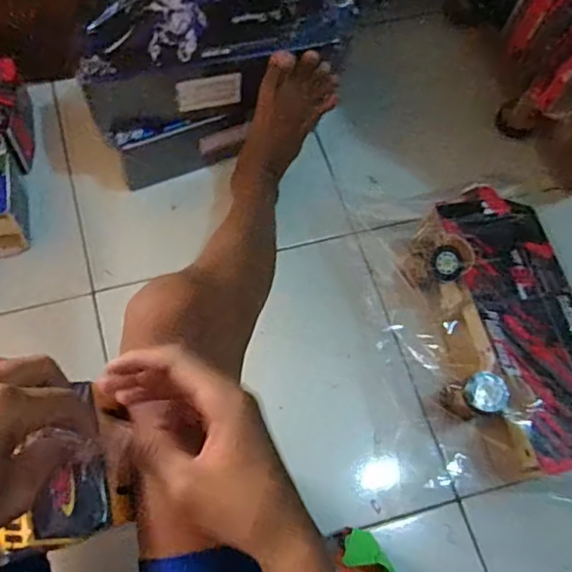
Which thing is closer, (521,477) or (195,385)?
(195,385)

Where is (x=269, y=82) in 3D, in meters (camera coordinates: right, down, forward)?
(-0.022, -0.255, 0.735)

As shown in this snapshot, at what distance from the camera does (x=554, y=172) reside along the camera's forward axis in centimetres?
94.3

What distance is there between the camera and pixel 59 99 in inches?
35.59

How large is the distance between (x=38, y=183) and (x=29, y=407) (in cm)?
64.6

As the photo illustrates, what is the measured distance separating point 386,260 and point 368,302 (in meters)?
0.06

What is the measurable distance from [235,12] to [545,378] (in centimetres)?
59.2

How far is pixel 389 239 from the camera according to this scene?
0.82m

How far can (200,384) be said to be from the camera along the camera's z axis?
13.35 inches

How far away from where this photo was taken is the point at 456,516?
73.4 cm

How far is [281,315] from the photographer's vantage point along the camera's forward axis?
90.5cm

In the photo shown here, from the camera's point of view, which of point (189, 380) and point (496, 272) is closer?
point (189, 380)

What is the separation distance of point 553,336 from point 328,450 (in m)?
0.33

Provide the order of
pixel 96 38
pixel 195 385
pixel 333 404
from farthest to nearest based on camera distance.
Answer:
pixel 333 404, pixel 96 38, pixel 195 385

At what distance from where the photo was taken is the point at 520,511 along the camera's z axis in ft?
2.70

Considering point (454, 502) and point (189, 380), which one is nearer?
point (189, 380)

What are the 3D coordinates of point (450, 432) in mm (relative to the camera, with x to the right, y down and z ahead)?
(212, 190, 762)

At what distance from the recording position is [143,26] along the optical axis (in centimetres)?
72.4

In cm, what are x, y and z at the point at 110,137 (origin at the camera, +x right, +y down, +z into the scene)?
(-24.8, -20.8, 80.1)

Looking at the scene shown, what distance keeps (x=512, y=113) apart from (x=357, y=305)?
16.03 inches

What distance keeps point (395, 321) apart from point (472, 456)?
7.83 inches

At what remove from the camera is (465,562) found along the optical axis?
0.71 metres

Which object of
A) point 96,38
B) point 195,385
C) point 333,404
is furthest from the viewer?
point 333,404
